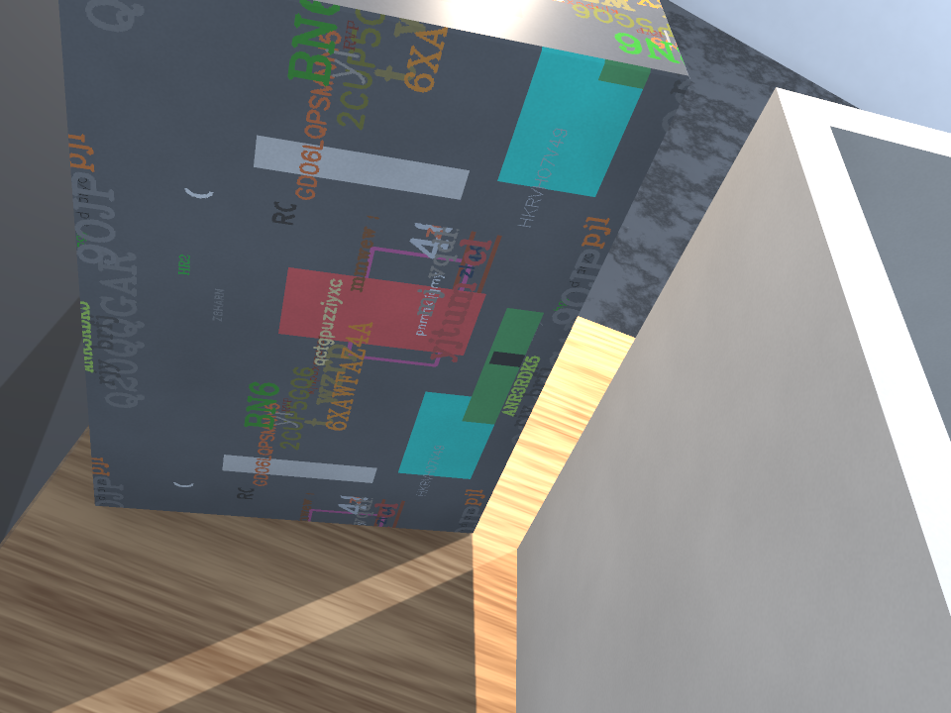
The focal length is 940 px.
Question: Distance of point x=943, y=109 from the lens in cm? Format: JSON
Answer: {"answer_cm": 253.7}

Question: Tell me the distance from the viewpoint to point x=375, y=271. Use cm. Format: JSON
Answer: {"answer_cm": 27.0}

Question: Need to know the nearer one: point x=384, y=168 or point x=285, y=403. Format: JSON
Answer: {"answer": "point x=384, y=168"}

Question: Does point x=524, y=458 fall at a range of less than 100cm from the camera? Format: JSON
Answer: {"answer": true}

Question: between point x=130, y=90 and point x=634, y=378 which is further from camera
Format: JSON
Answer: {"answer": "point x=634, y=378"}

